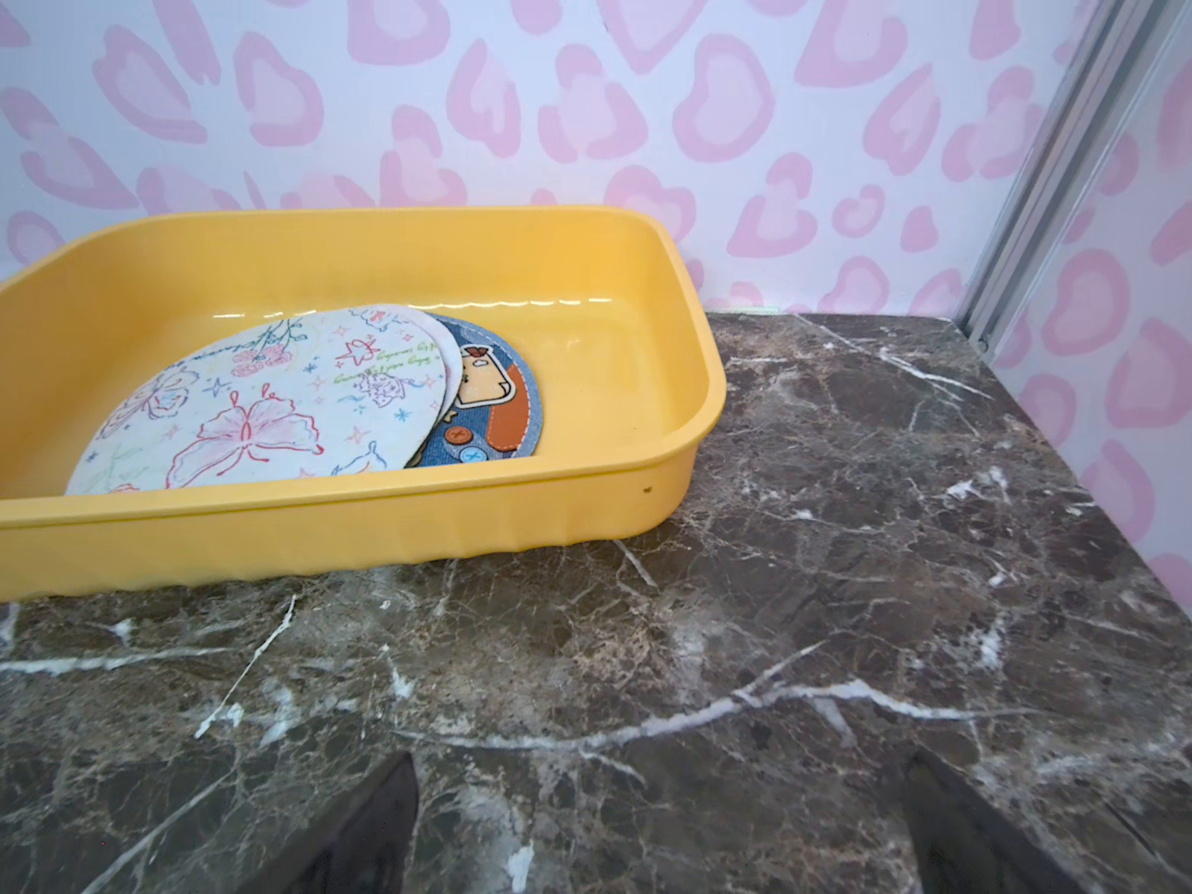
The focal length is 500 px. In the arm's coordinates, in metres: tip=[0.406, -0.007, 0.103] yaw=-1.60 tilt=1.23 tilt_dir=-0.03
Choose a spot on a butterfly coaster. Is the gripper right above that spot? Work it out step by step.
Butterfly coaster: pixel (273, 404)
Where the gripper would land: (664, 836)
Error right in the picture: about -0.211 m
Error up in the picture: about 0.171 m
Picture right, in the arm's axes = (cos(yaw), sin(yaw)) = (cos(-1.60), sin(-1.60)) = (-0.029, -1.000)
Picture up, in the arm's axes = (-sin(yaw), cos(yaw)) = (1.000, -0.029)
Move = error right * picture right + error up * picture up = -0.211 * (-0.029, -1.000) + 0.171 * (1.000, -0.029) = (0.177, 0.206) m
Goal = tip + move = (0.406, -0.007) + (0.177, 0.206) = (0.583, 0.199) m
Distance to move = sqrt(0.177^2 + 0.206^2) = 0.272 m
Lined up (within 0.02 m)? 0.272 >= 0.02, so no
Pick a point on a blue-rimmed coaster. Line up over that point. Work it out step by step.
Blue-rimmed coaster: pixel (493, 412)
Where the gripper would land: (664, 836)
Error right in the picture: about -0.098 m
Error up in the picture: about 0.182 m
Picture right, in the arm's axes = (cos(yaw), sin(yaw)) = (cos(-1.60), sin(-1.60)) = (-0.029, -1.000)
Picture up, in the arm's axes = (-sin(yaw), cos(yaw)) = (1.000, -0.029)
Move = error right * picture right + error up * picture up = -0.098 * (-0.029, -1.000) + 0.182 * (1.000, -0.029) = (0.185, 0.093) m
Goal = tip + move = (0.406, -0.007) + (0.185, 0.093) = (0.591, 0.086) m
Distance to move = sqrt(0.185^2 + 0.093^2) = 0.207 m
Lined up before moving (within 0.02 m)? 0.207 >= 0.02, so no
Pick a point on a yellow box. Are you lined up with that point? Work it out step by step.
Yellow box: pixel (334, 512)
Where the gripper would land: (664, 836)
Error right in the picture: about -0.122 m
Error up in the picture: about 0.080 m
Picture right, in the arm's axes = (cos(yaw), sin(yaw)) = (cos(-1.60), sin(-1.60)) = (-0.029, -1.000)
Picture up, in the arm's axes = (-sin(yaw), cos(yaw)) = (1.000, -0.029)
Move = error right * picture right + error up * picture up = -0.122 * (-0.029, -1.000) + 0.080 * (1.000, -0.029) = (0.084, 0.120) m
Goal = tip + move = (0.406, -0.007) + (0.084, 0.120) = (0.490, 0.113) m
Distance to move = sqrt(0.084^2 + 0.120^2) = 0.146 m
Lined up (within 0.02 m)? 0.146 >= 0.02, so no
